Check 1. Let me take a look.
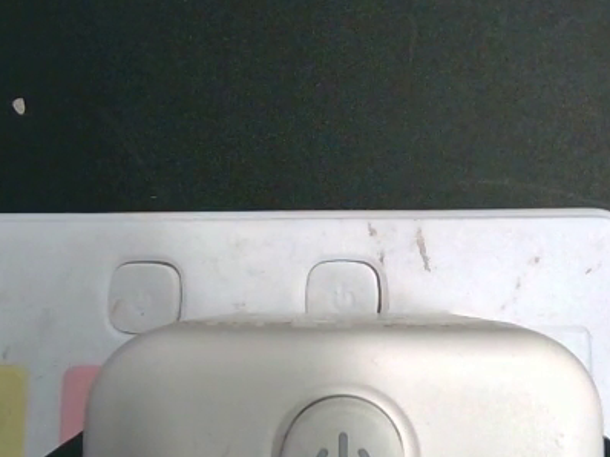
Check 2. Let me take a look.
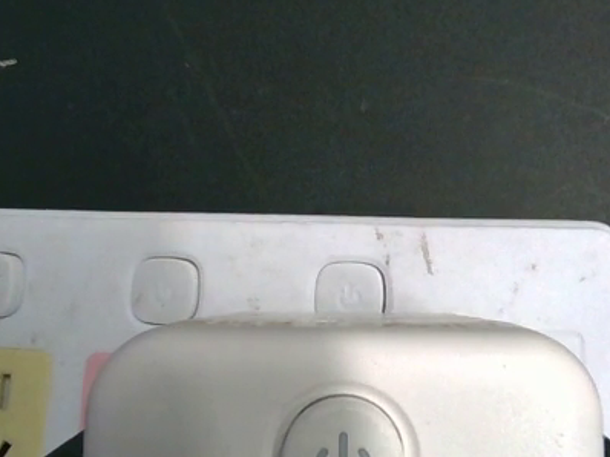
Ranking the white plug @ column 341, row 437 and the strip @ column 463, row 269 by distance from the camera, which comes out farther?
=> the strip
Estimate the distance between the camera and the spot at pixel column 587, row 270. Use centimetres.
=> about 12.4 cm
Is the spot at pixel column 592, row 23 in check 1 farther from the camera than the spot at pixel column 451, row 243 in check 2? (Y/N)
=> Y
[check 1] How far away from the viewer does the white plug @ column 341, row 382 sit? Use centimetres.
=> about 6.8 cm
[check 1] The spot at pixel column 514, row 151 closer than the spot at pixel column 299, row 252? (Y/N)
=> N
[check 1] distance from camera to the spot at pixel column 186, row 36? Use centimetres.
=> about 16.7 cm
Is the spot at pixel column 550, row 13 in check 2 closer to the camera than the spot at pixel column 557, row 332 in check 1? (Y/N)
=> N
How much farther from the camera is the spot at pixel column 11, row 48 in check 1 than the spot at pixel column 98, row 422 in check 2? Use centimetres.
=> 10.1 cm
